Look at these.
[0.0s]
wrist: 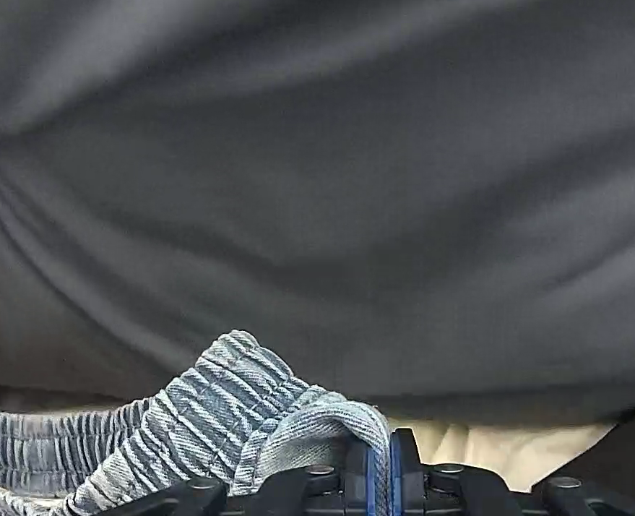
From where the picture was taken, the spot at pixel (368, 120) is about 182 mm away.
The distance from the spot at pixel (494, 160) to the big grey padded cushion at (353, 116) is 51 mm.
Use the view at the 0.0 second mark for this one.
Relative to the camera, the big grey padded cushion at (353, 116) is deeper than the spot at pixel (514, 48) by 28 mm.
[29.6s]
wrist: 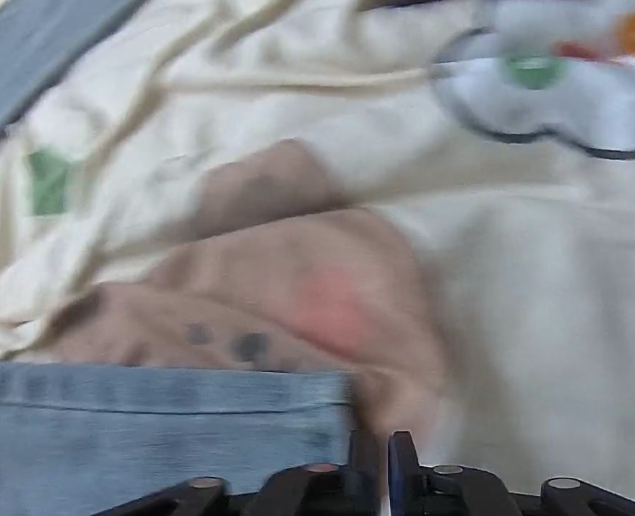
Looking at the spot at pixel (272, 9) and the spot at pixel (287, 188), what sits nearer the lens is the spot at pixel (287, 188).
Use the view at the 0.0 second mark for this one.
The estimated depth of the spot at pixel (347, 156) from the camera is 192 mm.
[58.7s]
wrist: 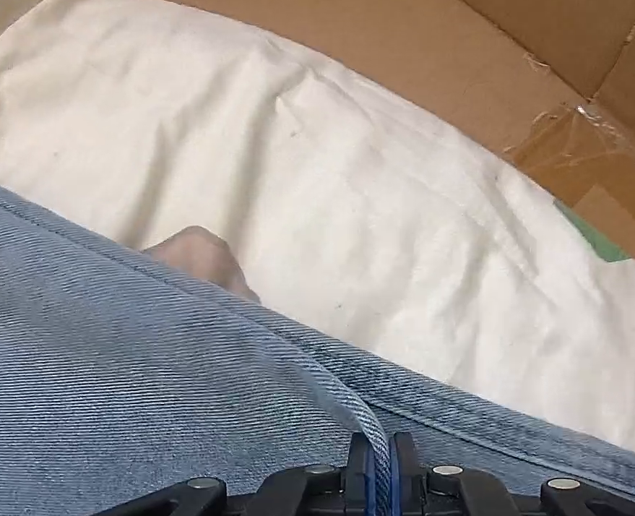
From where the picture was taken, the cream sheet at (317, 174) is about 218 mm away.
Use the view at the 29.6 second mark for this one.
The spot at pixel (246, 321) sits 222 mm from the camera.
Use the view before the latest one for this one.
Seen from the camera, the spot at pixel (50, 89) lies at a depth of 369 mm.
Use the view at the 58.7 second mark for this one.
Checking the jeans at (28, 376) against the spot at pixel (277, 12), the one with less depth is the jeans at (28, 376).
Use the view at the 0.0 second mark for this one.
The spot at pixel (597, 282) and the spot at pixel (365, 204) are 96 mm apart.
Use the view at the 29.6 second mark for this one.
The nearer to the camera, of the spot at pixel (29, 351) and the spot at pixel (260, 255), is the spot at pixel (260, 255).
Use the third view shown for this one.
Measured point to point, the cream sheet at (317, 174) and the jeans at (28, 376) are 136 mm apart.
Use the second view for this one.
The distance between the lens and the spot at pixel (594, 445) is 158 mm.
